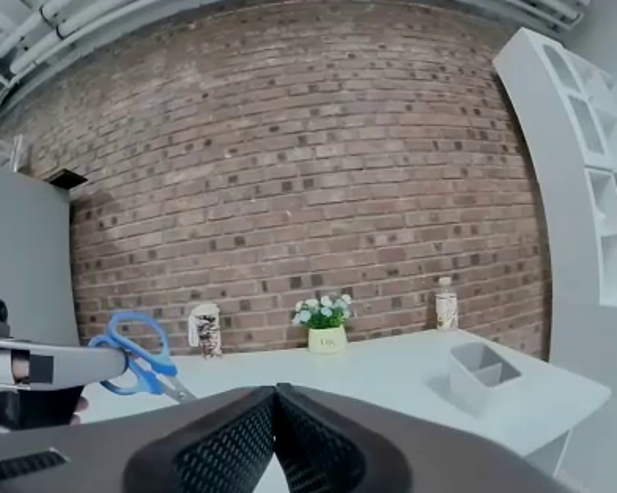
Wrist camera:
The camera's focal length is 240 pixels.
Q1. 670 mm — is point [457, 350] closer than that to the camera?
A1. Yes

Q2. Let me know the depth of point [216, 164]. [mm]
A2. 852

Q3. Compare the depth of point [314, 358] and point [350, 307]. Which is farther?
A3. point [350, 307]

